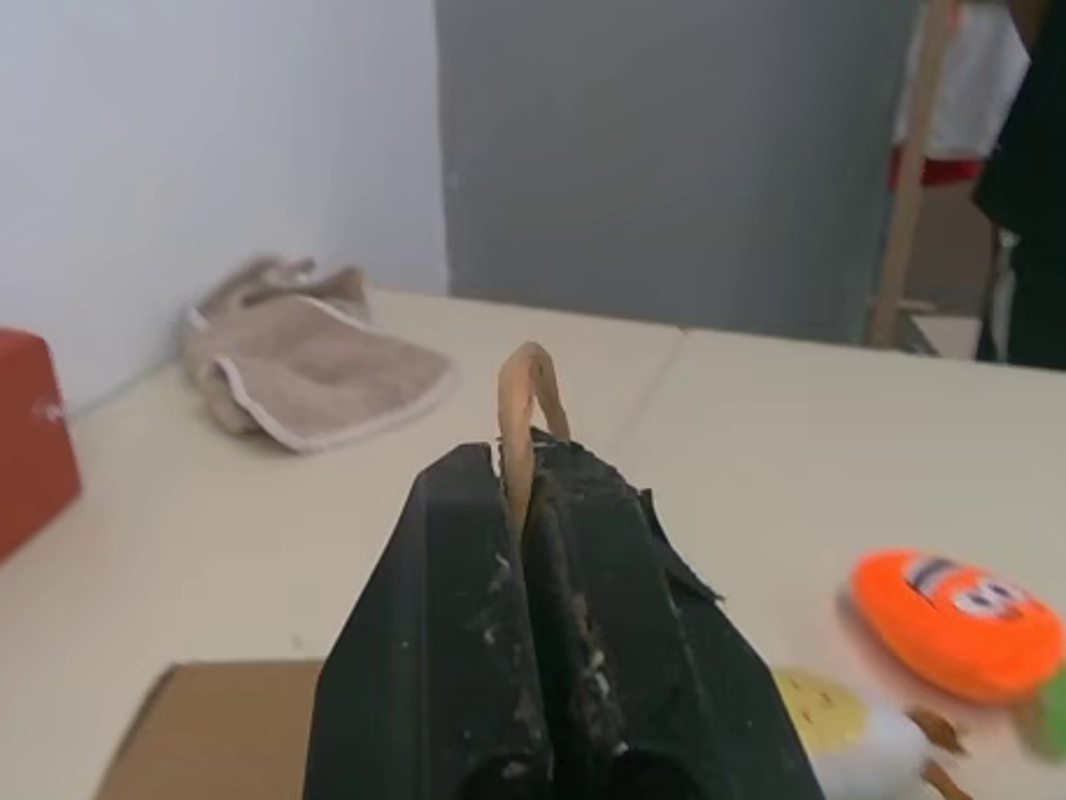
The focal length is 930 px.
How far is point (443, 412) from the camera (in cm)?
69.6
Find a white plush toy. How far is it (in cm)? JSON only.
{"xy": [871, 754], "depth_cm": 34.0}
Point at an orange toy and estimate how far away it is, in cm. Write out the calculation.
Pixel: (960, 626)
Endpoints: (929, 679), (982, 573)
Apparent size = sqrt((982 - 929)^2 + (679 - 573)^2) = 119 px
Actual size ≈ 5.4 cm
Depth = focal length * actual size / apparent size = 930 * 5.4 / 119 = 42.2 cm
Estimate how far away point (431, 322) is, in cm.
85.5
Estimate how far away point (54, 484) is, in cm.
59.5
